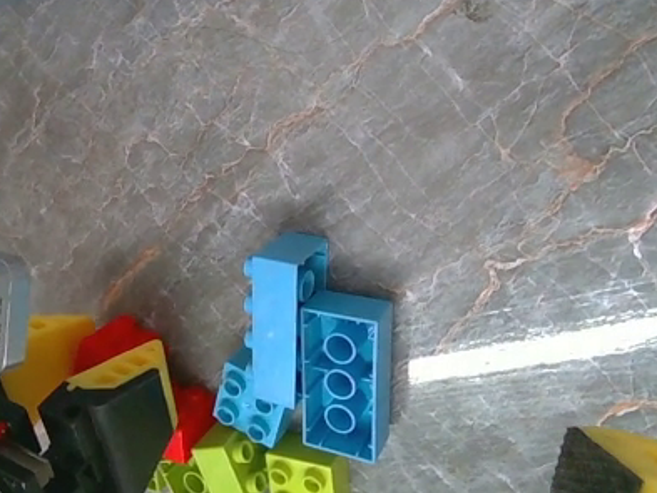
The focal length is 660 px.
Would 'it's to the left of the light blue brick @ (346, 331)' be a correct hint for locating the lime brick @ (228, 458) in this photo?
yes
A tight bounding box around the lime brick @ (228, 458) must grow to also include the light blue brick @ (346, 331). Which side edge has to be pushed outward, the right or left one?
right
